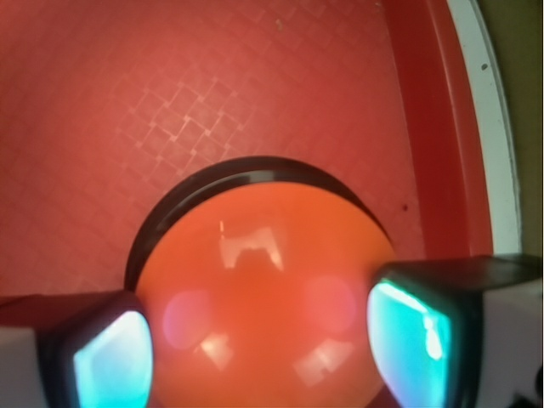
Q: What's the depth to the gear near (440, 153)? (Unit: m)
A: can't see any gear
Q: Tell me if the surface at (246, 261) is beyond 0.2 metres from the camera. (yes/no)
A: no
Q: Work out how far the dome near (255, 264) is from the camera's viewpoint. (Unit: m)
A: 0.065 metres
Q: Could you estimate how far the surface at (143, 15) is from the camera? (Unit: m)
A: 0.088 metres
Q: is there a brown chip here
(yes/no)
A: no
